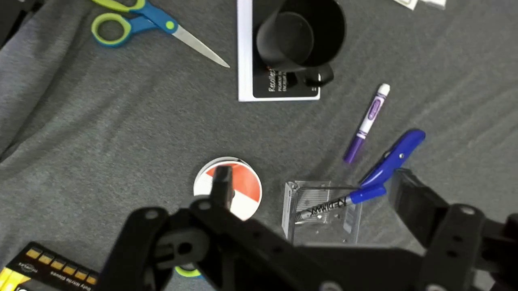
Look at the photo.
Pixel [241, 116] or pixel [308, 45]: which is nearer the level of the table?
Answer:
pixel [241, 116]
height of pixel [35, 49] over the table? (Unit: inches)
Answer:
1 inch
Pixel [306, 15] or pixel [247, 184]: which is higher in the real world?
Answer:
pixel [306, 15]
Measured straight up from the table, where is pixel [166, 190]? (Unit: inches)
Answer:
0 inches
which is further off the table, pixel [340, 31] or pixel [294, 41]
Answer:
pixel [340, 31]
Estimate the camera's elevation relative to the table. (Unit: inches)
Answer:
17 inches
